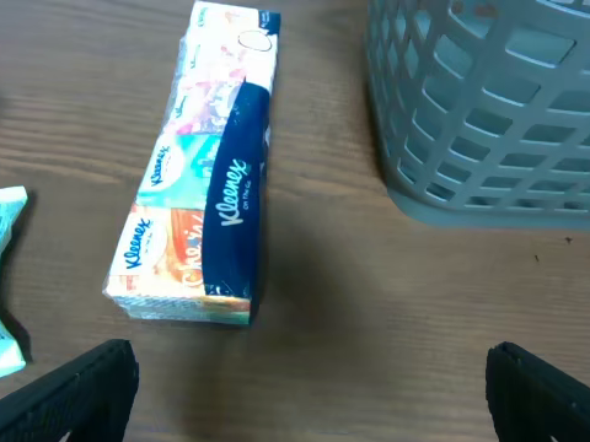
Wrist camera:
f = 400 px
Depth reading at point 288,62, in m? Format: JSON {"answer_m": 0.397}
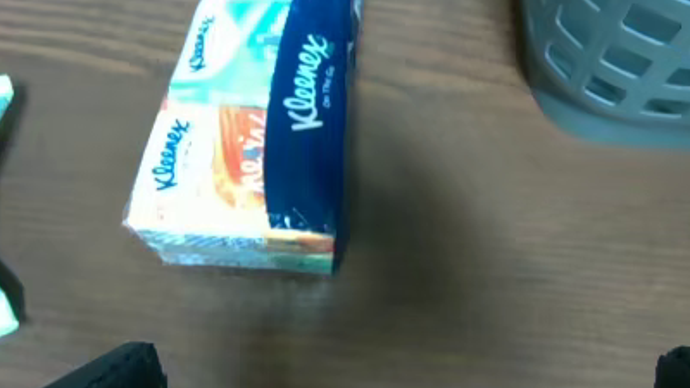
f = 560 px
Depth reading at point 85,97, in m? Format: JSON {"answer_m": 0.292}
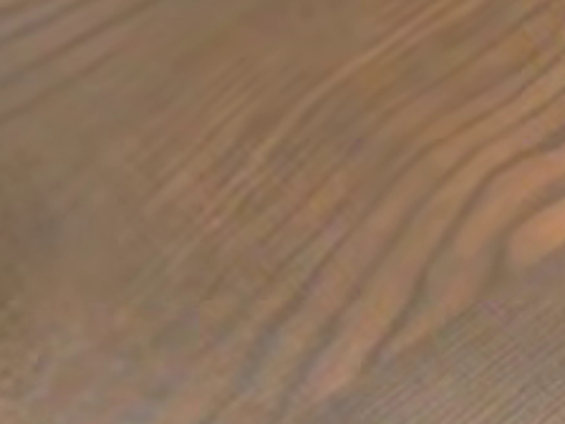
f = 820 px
Depth reading at point 215,223, in m? Format: JSON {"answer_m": 0.388}
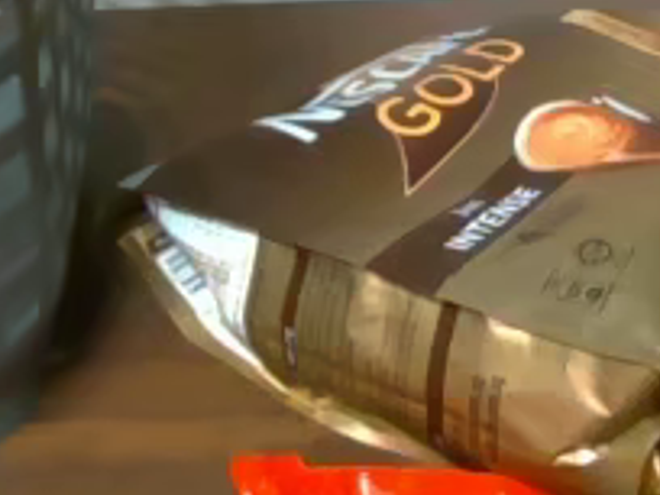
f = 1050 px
Depth reading at point 279,360, in m? Format: JSON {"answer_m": 0.324}
